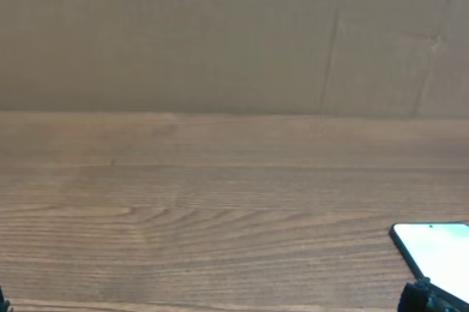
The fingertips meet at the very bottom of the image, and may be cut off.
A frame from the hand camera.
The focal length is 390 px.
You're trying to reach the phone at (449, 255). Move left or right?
Right, as far as I can tell.
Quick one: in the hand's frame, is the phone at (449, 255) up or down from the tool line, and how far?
Move the gripper 14.1 centimetres down.
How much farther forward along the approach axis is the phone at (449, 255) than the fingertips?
Roughly 19.3 centimetres.
